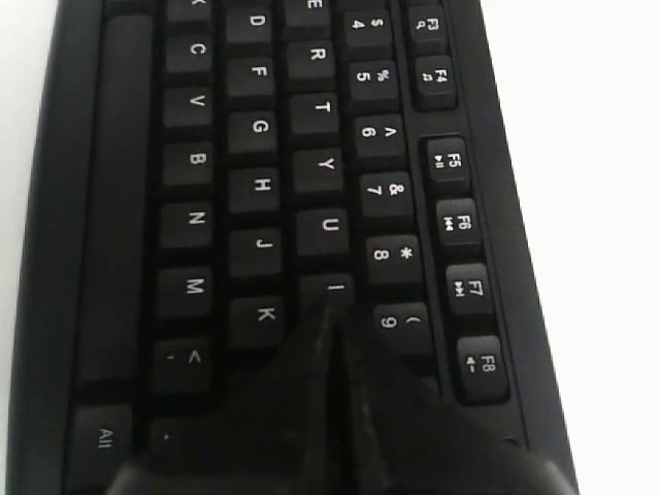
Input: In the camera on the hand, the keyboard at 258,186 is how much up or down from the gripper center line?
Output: That's 33 millimeters up, gripper frame.
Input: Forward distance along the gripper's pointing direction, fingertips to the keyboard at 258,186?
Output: About 41 millimeters, forward only.
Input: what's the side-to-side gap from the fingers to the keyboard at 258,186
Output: 22 millimeters left or so.
